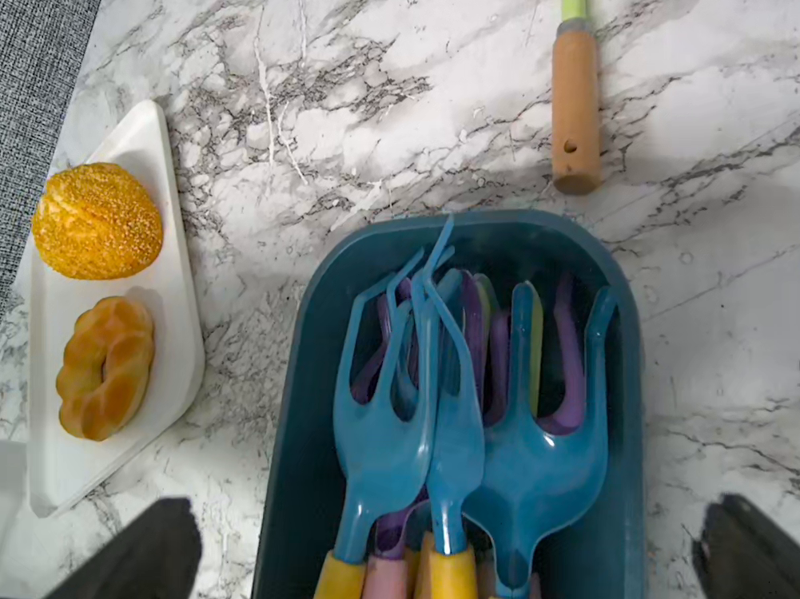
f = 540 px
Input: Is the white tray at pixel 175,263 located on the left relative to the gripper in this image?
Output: Yes.
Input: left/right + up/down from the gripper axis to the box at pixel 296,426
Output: Left 75 millimeters and down 107 millimeters.
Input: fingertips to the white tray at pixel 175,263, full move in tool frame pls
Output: Left 232 millimeters, down 138 millimeters and forward 327 millimeters.
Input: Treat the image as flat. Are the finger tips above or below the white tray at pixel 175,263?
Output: Below.
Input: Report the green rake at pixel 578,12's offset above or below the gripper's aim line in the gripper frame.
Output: Up 56 millimeters.
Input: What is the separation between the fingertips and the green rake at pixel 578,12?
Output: Around 265 millimeters.
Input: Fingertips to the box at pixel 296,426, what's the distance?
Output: Around 183 millimeters.
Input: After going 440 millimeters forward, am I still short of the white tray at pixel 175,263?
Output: No.
